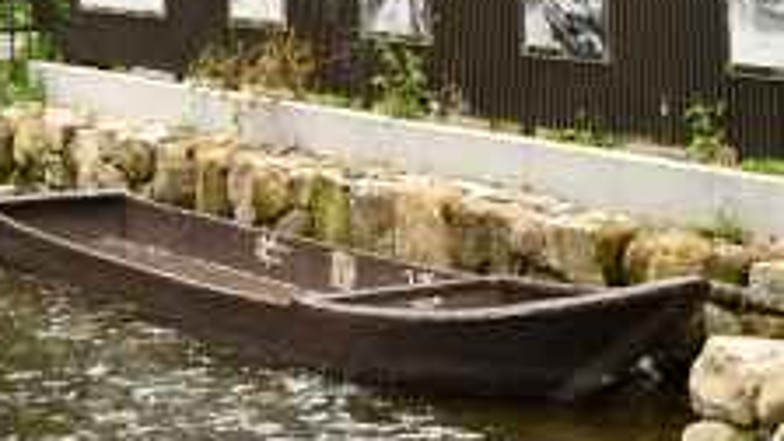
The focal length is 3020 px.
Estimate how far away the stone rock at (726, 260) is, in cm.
1494.5
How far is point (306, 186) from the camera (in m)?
19.453
